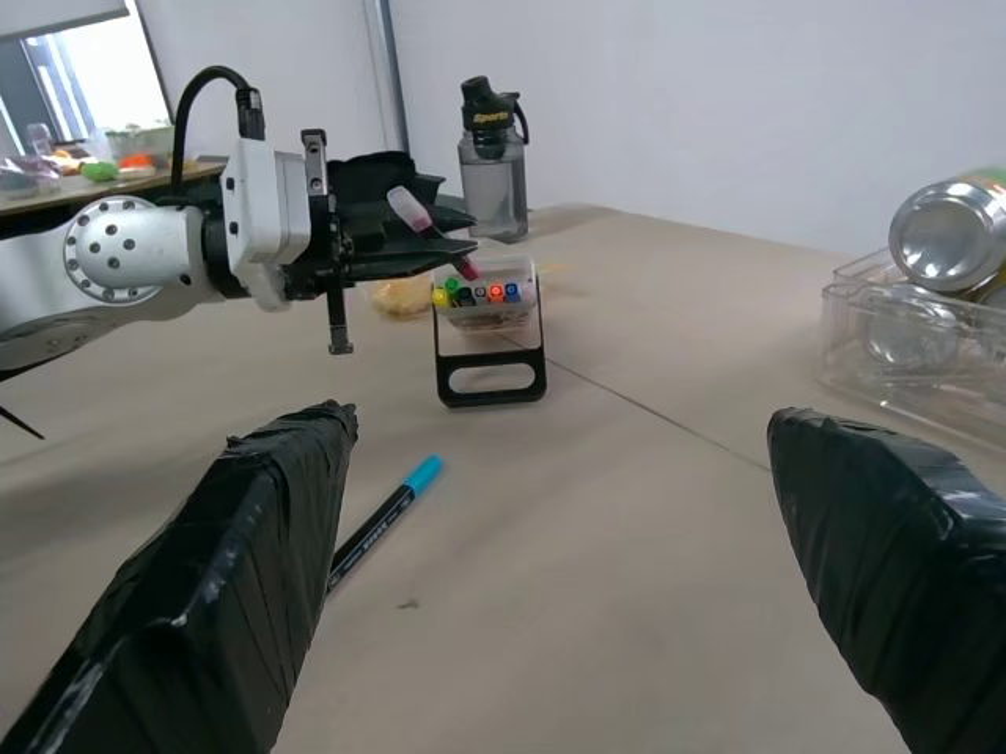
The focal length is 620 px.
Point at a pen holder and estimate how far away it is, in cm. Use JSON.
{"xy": [497, 305], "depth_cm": 40.9}
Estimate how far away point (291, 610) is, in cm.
7.4
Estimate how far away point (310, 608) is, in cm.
8.1
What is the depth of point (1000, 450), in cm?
32.6
